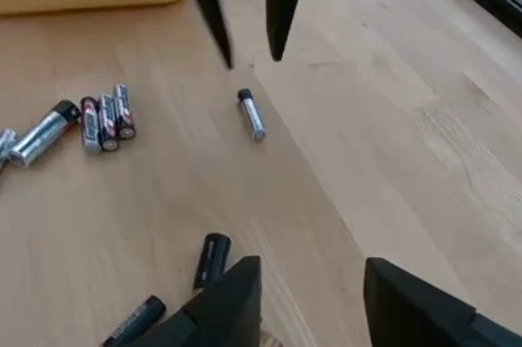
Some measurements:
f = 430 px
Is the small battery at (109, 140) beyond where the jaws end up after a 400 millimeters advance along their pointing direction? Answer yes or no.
No

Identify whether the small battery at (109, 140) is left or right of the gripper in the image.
left

